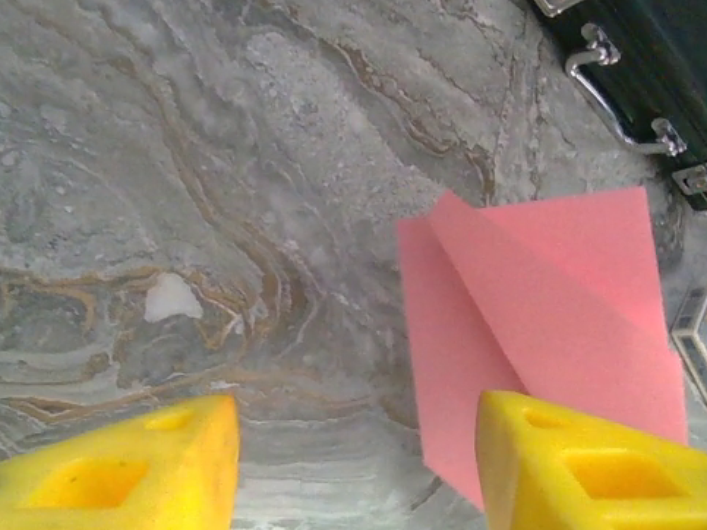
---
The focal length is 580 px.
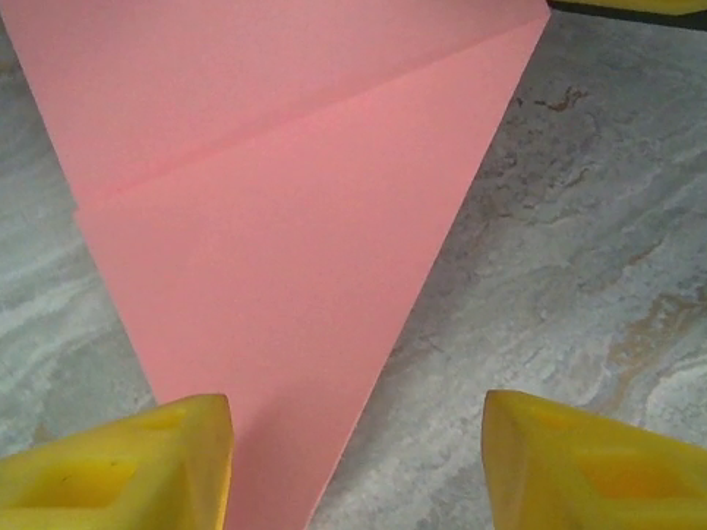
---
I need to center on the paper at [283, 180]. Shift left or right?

Left.

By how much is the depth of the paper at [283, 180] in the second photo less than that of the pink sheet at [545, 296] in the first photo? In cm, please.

9.3 cm.

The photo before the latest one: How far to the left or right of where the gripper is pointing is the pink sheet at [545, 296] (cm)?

Right 6.8 cm.

